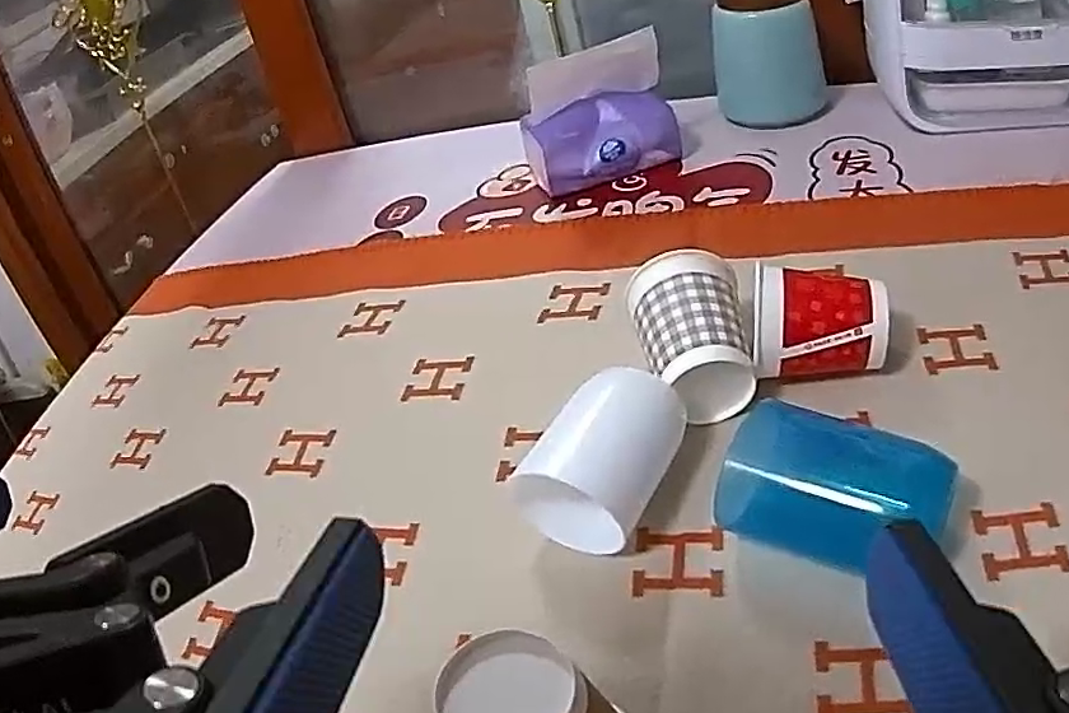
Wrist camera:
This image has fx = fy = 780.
One person says the red cup seen at (824, 325) is left of the white cup seen at (605, 452) in the camera view; another says right. Which word did the correct person use: right or left?
1) left 2) right
Answer:
2
If a visual-servo error is the white cup seen at (605, 452)'s pixel position minus the red cup seen at (824, 325)'s, does the x part of that error point right or left?
1) right 2) left
Answer:
2
If the photo were rotated 360 degrees, which side would the blue cup seen at (810, 487) end up on, left or right?
1) left 2) right
Answer:
2
Treating the picture as a map oriented with north at the top, which is further south: the white cup seen at (605, 452) or the red cup seen at (824, 325)?
1) the white cup 2) the red cup
Answer:
1
If paint floods the photo upward from the bottom, does the white cup seen at (605, 452) stay clear of it longer than the red cup seen at (824, 325)?
1) yes 2) no
Answer:
2
